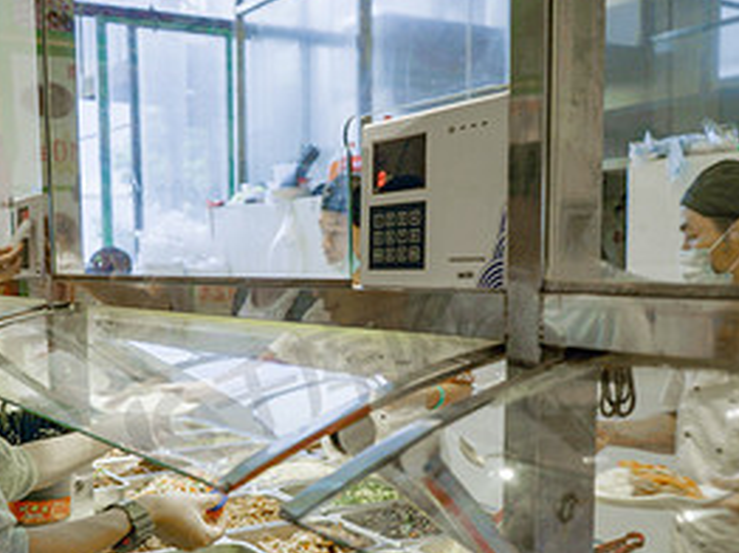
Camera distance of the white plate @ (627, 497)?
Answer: 2.13 m
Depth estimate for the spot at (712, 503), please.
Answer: 2.01 m
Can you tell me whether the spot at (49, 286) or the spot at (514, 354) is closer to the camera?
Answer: the spot at (514, 354)
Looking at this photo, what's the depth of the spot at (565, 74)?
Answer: 2.18 m
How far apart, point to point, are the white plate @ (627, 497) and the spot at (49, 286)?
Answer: 2.37 m
